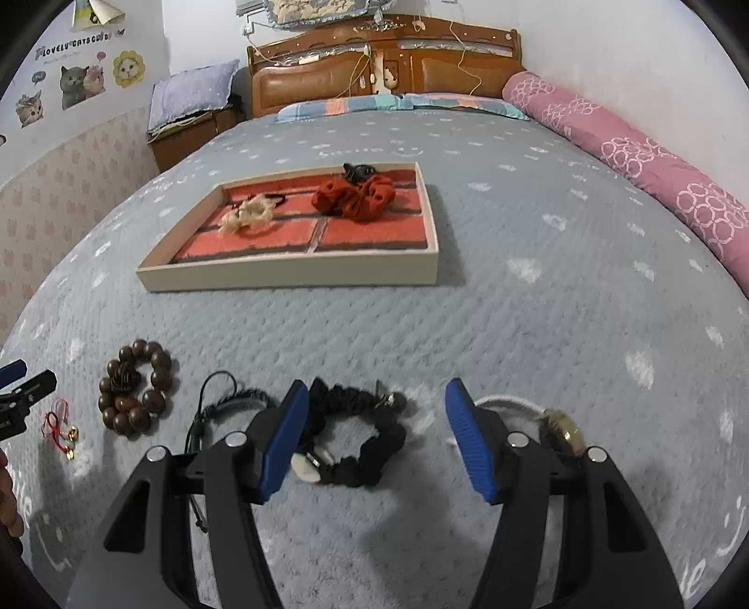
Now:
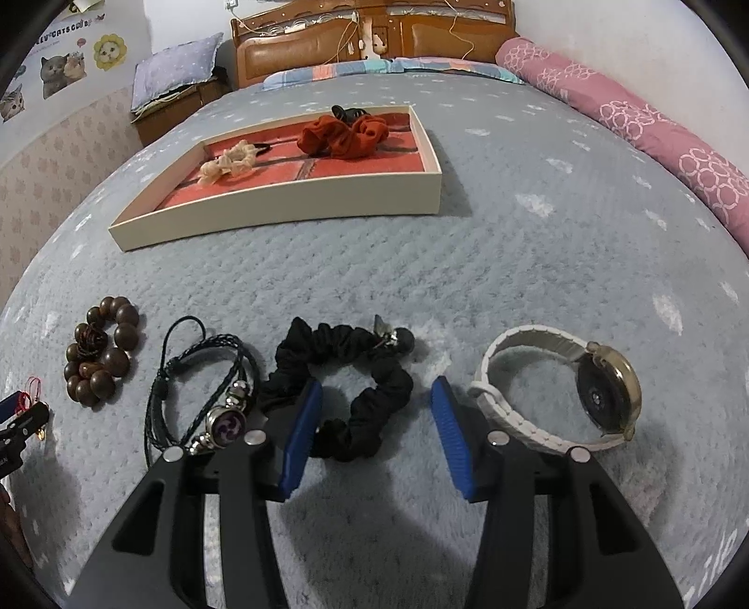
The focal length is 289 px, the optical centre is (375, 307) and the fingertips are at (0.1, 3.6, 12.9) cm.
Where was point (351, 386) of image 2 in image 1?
[356, 435]
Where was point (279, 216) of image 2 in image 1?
[296, 282]
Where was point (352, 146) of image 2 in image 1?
[361, 209]
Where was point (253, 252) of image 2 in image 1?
[274, 314]
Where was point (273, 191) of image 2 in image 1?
[292, 262]
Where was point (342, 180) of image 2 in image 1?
[353, 256]
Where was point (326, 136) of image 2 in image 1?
[338, 199]
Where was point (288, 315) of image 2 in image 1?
[306, 375]
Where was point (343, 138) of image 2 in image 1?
[353, 202]
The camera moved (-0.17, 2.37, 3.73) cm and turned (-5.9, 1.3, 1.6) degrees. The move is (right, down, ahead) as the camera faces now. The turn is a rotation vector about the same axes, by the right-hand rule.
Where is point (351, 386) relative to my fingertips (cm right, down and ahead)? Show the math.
Same point in image 1: (356, 435)
Lens distortion: too large to triangulate
Depth by eye ~ 12.7 cm
Right of the camera = (x - centre x) * depth / focal length = (351 - 375) * 12.7 / 289 = -1.1 cm
Down from the camera = (y - centre y) * depth / focal length = (386 - 307) * 12.7 / 289 = 3.5 cm
From the fingertips = (right, down, depth) - fingertips = (-1.1, 3.5, 12.7) - (0.1, 3.6, 12.9) = (-1.2, -0.1, -0.2) cm
Between the fingers? yes
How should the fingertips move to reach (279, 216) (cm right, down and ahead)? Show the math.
Same point in image 1: (296, 282)
Lens distortion: too large to triangulate
Depth by eye ~ 20.4 cm
Right of the camera ~ -7.3 cm
Down from the camera ~ -7.0 cm
From the fingertips = (right, down, depth) - fingertips = (-7.3, -7.0, 20.4) - (0.1, 3.6, 12.9) = (-7.4, -10.6, 7.5) cm
Between the fingers? no
